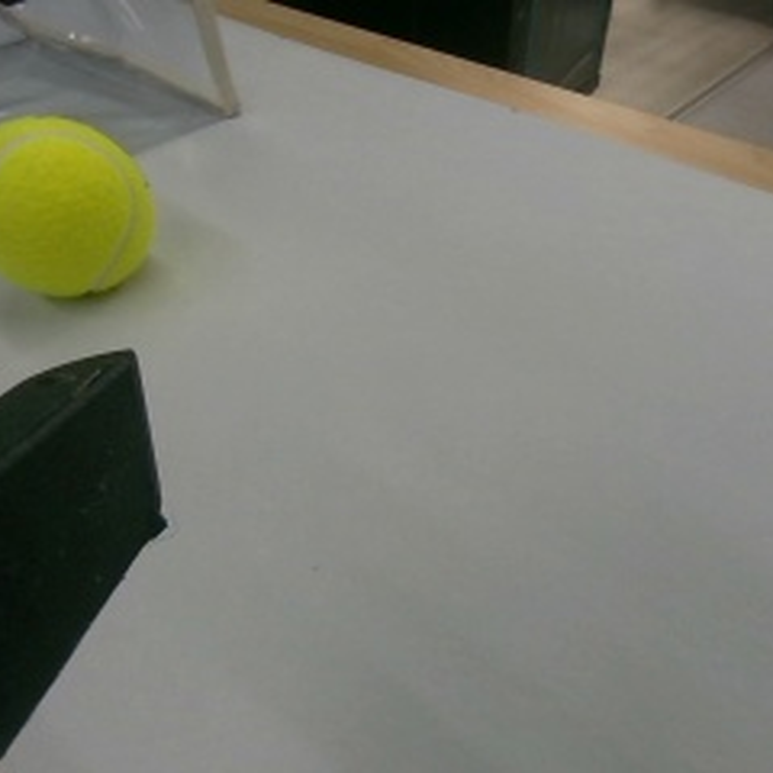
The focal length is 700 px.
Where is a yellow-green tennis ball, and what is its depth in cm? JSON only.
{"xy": [56, 194], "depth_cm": 24.0}
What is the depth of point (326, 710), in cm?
17.0
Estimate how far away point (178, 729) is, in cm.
16.5
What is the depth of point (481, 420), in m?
0.242
